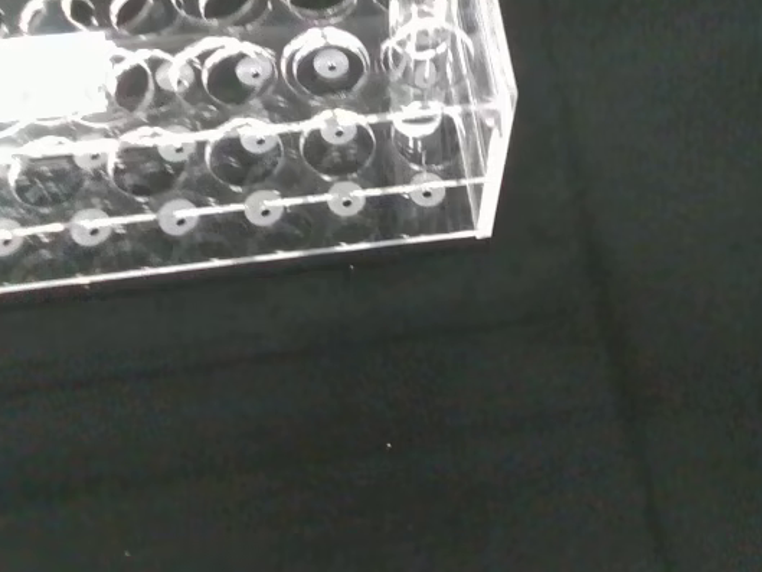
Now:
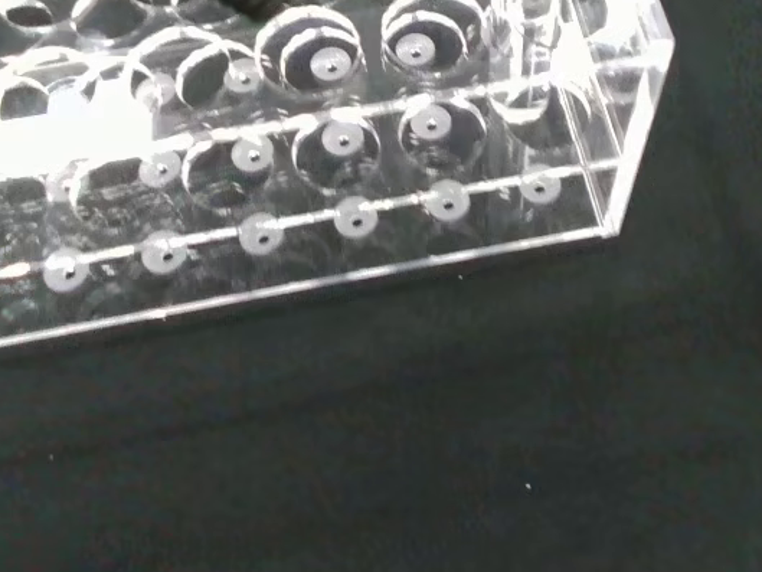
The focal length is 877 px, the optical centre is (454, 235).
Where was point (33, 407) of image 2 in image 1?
out of view
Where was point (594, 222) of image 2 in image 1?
[470, 225]
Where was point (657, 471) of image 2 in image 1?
[498, 438]
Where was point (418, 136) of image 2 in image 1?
[326, 141]
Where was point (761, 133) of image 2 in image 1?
[621, 159]
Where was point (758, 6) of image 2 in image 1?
[634, 48]
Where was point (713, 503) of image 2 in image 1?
[541, 467]
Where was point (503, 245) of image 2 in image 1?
[392, 240]
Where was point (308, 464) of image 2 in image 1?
[204, 416]
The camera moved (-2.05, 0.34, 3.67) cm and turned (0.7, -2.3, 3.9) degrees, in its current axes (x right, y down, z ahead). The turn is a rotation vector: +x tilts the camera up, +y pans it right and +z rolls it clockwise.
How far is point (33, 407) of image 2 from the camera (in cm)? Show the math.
In image 1: out of view, so can't triangulate
Depth by eye ~ 20.8 cm
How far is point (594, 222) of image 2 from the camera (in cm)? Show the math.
In image 1: (470, 225)
Lens distortion: small
With the camera's turn undone = (470, 225) rotated by (-0.7, 2.3, -3.9) degrees = (505, 233)
Parallax in x = 505 - 594 = -89 px
Pixels from centre = 505 - 454 = 51 px
Depth = (focal length * move right - pixels from centre * move ahead) / parallax = (877 * (-2.05) - 51 * 3.67) / (-89) = (-1797.85 - 187.17) / (-89) = -1985.02 / (-89) = 22.3 cm
